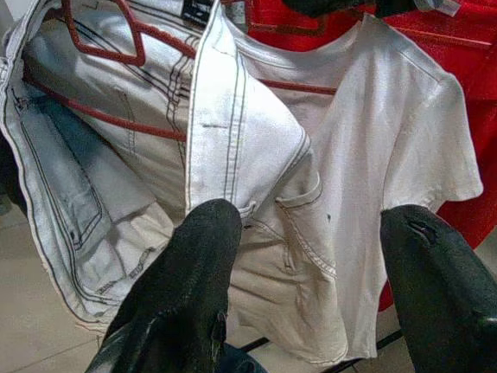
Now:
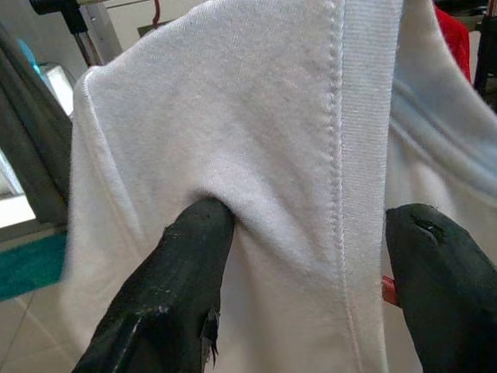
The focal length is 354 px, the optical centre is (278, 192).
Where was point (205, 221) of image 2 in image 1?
on the gripper
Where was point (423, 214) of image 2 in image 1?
on the gripper
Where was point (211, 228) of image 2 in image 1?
on the gripper
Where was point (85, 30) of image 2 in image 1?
out of view
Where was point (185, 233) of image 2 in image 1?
on the gripper
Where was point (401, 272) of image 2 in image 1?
on the gripper
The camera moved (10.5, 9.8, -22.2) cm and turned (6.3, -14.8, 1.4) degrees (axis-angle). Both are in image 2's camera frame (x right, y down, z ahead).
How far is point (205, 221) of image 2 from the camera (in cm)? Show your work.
Match in image 1: it moves with the camera, so can't triangulate
Depth ≈ 8.3 cm
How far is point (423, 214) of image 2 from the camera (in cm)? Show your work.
Match in image 1: it moves with the camera, so can't triangulate
Depth ≈ 8.2 cm
